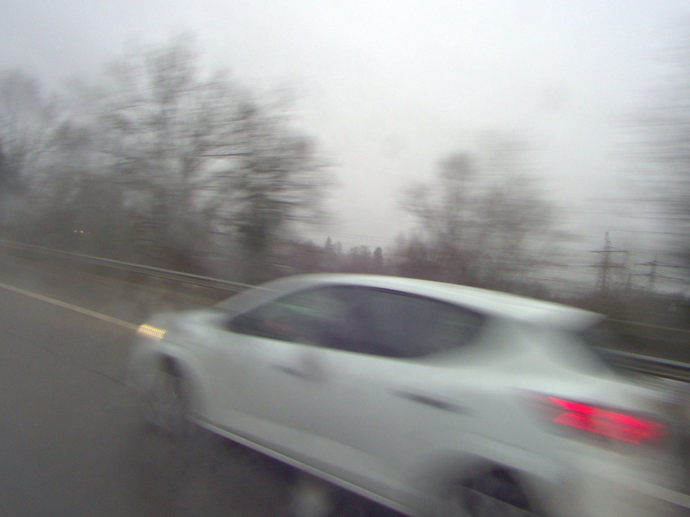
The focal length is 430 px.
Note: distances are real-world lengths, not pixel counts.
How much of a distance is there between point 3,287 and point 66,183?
20324mm

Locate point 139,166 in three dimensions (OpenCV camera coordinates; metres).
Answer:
(-8.97, -3.87, 19.04)

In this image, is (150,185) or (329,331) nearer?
(329,331)

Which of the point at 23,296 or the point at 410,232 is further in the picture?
the point at 410,232

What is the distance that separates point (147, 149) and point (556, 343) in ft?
76.5

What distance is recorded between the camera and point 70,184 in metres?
28.3

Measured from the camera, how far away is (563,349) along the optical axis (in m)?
2.04

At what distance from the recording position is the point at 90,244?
25.2 m

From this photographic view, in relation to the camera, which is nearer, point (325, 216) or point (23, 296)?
point (23, 296)

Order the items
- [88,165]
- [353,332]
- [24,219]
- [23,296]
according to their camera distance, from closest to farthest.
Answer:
[353,332]
[23,296]
[88,165]
[24,219]

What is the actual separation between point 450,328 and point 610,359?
0.78m

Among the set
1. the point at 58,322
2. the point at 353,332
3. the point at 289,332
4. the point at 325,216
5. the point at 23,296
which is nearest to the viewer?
the point at 353,332

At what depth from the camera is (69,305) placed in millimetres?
9307

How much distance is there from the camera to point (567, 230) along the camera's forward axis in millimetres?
26269

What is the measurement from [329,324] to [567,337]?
4.56 ft

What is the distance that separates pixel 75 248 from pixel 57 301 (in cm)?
1640

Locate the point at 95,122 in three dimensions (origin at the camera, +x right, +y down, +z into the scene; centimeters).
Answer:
(-1187, -624, 2089)

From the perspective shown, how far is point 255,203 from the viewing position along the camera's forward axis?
19459 millimetres

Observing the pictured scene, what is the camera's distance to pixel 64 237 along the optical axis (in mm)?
24448

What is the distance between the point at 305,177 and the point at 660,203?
1428 centimetres

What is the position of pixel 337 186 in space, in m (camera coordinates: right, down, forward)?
(-0.36, -3.29, 20.45)

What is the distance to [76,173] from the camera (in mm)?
22721

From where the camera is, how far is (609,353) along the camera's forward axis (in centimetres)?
200
